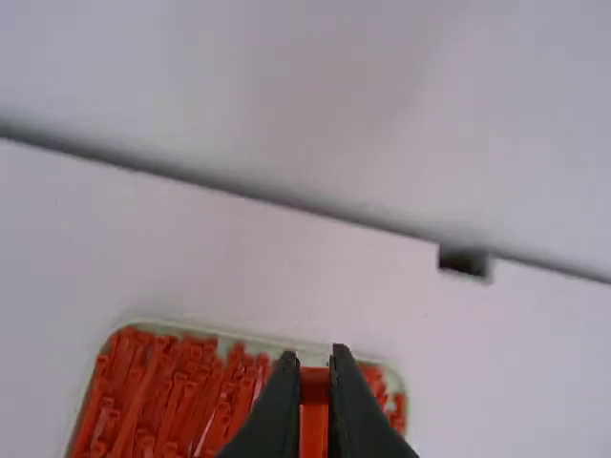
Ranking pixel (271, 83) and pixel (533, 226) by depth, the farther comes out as pixel (533, 226).
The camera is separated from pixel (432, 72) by 212 millimeters.
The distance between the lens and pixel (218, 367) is 306 millimeters.
